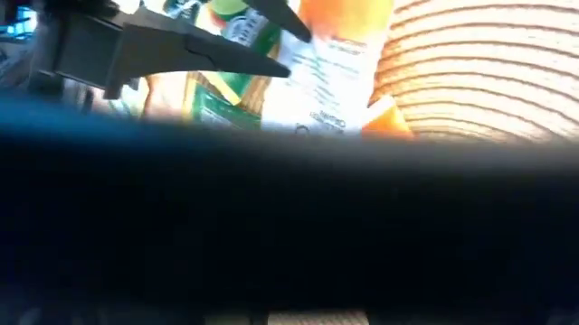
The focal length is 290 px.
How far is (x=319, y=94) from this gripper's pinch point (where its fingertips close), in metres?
0.051

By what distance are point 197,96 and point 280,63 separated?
0.246ft

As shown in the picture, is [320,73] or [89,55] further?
[320,73]

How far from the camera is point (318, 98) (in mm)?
129

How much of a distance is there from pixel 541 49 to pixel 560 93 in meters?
0.014

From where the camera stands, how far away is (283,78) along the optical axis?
0.139 metres

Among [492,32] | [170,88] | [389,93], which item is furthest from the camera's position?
[170,88]

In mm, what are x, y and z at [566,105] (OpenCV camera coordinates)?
(82, -16, 85)

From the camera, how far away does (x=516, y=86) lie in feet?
0.301

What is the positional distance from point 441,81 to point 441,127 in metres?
0.016

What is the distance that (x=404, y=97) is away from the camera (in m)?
0.112

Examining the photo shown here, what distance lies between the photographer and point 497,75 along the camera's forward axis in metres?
0.094

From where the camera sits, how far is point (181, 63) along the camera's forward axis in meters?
0.117

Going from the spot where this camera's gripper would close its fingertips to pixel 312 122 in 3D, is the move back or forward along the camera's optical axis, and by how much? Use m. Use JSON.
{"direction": "forward", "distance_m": 0.024}

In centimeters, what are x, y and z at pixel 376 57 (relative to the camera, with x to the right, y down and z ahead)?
(3.3, -3.8, 10.9)

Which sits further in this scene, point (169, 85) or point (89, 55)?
point (169, 85)

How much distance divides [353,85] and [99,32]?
0.092 metres

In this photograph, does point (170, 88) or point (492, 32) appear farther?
point (170, 88)

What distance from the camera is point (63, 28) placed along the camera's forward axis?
0.317 ft

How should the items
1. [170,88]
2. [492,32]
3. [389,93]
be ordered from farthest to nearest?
1. [170,88]
2. [389,93]
3. [492,32]

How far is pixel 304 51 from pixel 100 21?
7.7cm

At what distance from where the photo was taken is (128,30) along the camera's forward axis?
10.0 cm

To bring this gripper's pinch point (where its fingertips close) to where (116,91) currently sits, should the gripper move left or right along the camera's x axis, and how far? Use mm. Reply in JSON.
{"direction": "left", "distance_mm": 74}

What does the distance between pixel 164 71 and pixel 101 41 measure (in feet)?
0.072

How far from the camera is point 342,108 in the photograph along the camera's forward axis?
12.1cm

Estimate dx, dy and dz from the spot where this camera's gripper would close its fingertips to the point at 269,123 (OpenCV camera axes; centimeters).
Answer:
(-2.0, -3.8, 4.3)

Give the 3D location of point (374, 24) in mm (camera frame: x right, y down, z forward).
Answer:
(32, -50, 109)
